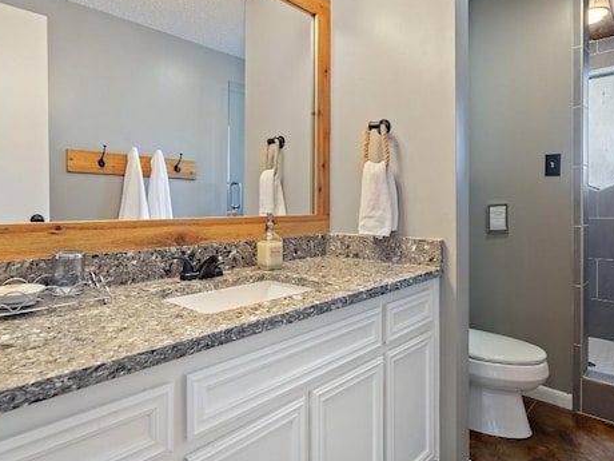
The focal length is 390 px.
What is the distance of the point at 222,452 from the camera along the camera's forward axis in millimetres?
819

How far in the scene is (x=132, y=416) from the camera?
0.68m

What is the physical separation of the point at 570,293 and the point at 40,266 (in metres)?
2.37

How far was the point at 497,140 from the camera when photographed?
2.32 m

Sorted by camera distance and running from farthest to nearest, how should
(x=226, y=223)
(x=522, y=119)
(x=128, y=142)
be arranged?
(x=522, y=119) > (x=226, y=223) > (x=128, y=142)

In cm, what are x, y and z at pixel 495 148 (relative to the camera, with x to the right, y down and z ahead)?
(112, -49, 233)

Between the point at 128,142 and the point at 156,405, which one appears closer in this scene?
the point at 156,405

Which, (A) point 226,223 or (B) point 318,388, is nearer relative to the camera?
(B) point 318,388

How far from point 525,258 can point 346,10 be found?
165 centimetres

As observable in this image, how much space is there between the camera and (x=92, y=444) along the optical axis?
2.10 ft

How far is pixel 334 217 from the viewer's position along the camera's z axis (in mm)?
1906

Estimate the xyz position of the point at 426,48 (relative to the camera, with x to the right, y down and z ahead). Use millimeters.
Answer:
(471, -720, 1532)

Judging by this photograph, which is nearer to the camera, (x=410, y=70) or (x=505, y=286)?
(x=410, y=70)

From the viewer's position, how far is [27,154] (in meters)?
1.09

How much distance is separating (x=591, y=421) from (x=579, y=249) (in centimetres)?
85

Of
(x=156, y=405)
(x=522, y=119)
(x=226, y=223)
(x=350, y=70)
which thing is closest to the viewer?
(x=156, y=405)

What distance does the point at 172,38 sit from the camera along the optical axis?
1391 mm

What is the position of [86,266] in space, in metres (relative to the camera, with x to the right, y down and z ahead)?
(-0.63, 0.10, 1.12)

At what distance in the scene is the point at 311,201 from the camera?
1.88 metres

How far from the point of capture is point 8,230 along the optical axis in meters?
1.01

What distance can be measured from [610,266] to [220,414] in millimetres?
3061

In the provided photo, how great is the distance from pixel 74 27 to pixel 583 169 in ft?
7.71

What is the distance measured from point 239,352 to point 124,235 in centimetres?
62
